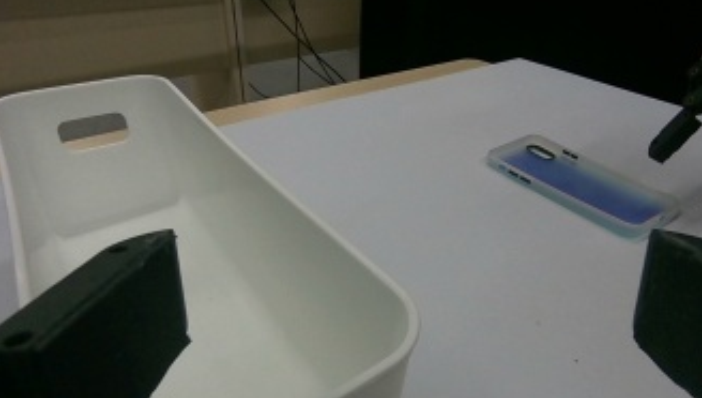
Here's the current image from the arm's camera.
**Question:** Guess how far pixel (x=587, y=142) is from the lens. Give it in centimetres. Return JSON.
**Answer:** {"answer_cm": 47.1}

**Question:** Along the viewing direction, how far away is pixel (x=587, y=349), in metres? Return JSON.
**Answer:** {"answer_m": 0.244}

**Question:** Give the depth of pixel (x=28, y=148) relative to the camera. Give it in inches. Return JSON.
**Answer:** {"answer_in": 11.5}

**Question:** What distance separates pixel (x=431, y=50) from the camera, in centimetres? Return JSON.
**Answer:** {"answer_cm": 154.1}

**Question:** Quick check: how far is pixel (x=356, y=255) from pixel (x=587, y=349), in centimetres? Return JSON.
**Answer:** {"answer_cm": 16.6}

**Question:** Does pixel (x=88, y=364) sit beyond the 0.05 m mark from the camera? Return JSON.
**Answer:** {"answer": true}

